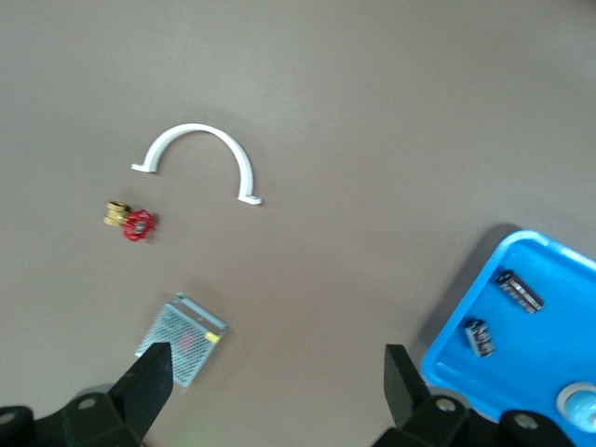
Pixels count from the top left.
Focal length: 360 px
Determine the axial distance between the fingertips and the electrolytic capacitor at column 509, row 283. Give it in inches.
About 12.8in
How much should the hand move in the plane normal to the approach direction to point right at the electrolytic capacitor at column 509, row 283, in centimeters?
Right by 29.6cm / down by 4.3cm
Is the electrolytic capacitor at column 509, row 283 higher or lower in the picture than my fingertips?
Higher
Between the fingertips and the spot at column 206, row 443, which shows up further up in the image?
The fingertips
